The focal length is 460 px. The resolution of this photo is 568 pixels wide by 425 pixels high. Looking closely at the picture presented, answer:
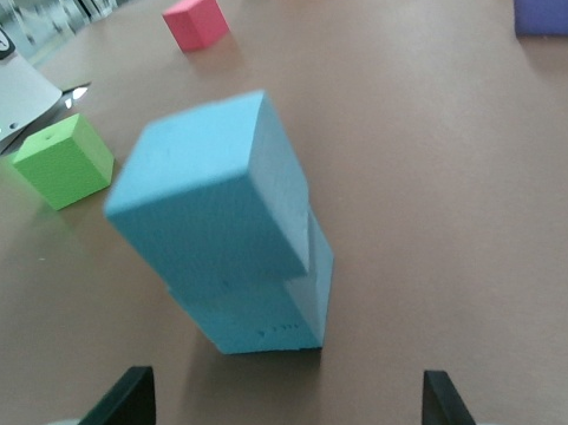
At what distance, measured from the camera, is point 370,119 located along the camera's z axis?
1.249 ft

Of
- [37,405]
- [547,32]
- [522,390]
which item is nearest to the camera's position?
[522,390]

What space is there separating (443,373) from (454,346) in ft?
0.25

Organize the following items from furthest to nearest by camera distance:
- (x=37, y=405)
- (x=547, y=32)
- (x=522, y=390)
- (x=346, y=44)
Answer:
1. (x=346, y=44)
2. (x=547, y=32)
3. (x=37, y=405)
4. (x=522, y=390)

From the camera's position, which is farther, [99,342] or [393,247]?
[99,342]

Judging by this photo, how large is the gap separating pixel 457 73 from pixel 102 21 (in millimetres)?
1084

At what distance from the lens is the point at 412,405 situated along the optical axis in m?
0.20

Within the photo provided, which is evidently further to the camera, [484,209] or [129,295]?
[129,295]

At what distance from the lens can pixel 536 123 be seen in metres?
0.30

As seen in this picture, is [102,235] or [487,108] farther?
[102,235]

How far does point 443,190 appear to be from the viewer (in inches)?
11.22

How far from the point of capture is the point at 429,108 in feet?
1.18

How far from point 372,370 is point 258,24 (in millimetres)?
609

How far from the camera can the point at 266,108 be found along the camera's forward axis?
201 mm

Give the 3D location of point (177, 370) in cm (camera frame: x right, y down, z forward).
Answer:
(-6.0, 8.9, 26.3)

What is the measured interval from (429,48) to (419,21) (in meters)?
0.07

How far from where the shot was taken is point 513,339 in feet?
0.65

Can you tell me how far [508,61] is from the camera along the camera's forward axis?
1.198 ft

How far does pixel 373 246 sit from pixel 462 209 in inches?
2.27

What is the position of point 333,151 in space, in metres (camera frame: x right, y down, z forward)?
(0.040, -0.049, 0.365)

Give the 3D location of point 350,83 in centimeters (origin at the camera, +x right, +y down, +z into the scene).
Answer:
(6.5, -12.6, 44.2)

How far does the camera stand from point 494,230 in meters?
0.25

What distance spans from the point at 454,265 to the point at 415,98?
0.19 metres
